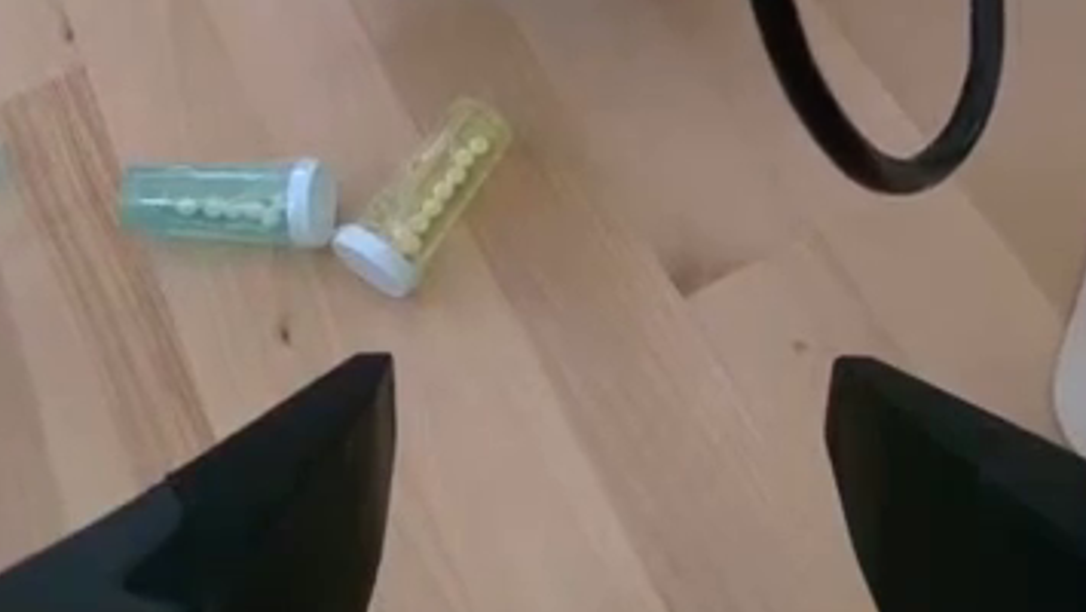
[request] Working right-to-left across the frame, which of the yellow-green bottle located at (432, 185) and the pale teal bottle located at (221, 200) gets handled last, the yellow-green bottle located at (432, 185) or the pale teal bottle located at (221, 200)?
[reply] the pale teal bottle
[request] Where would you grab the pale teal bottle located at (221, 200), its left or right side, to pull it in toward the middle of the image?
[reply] right
